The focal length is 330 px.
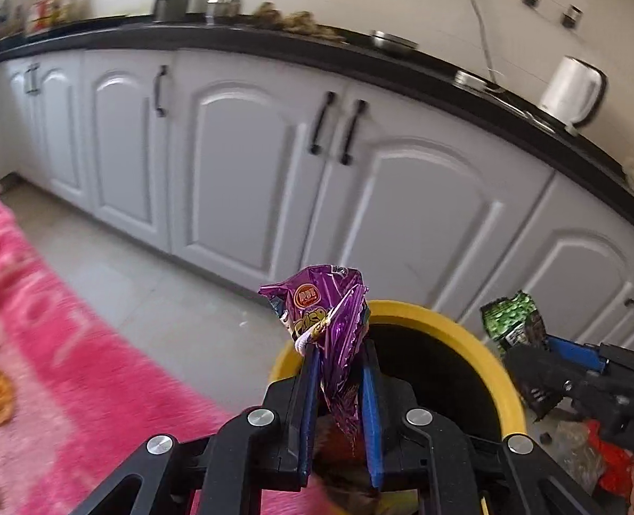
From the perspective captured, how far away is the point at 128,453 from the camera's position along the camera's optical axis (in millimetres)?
149

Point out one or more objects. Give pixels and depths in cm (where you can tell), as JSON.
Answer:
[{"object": "yellow bin", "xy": [448, 323], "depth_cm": 36.6}, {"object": "purple wrapper", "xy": [331, 334], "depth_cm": 11.6}, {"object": "pink blanket", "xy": [32, 366]}]

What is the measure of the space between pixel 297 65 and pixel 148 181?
0.529m

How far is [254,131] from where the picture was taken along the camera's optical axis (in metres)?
0.626

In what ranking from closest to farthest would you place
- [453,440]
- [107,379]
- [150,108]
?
[453,440] < [107,379] < [150,108]

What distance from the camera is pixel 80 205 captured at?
997 mm

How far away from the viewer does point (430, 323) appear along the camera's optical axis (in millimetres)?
366

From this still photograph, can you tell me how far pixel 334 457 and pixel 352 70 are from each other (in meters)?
0.568

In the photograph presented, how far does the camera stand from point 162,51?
1.879ft

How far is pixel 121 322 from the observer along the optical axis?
0.828 m

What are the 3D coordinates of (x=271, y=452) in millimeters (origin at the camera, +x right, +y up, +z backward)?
(-12, -47, -70)

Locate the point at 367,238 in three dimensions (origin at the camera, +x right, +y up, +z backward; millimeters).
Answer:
(104, 41, -679)

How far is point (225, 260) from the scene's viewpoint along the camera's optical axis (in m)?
0.867

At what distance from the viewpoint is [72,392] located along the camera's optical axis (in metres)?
0.165

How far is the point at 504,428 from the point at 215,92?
74.7 cm

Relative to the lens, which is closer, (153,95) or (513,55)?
(153,95)

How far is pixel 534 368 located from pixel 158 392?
0.740ft

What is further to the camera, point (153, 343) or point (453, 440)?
point (153, 343)
